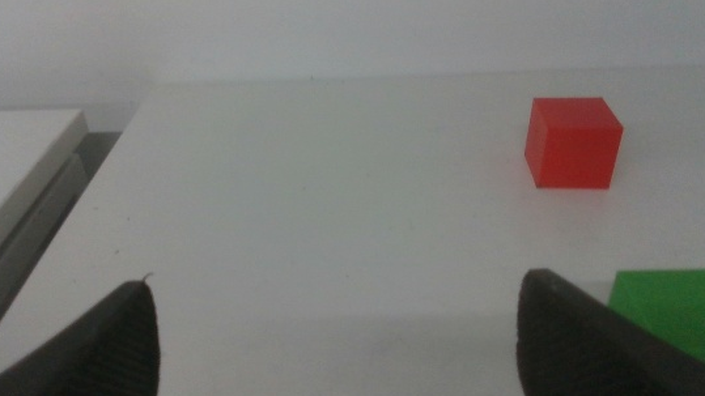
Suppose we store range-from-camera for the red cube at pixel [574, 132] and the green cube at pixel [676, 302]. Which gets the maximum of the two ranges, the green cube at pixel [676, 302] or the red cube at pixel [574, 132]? The red cube
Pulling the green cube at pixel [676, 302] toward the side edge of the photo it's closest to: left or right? Right
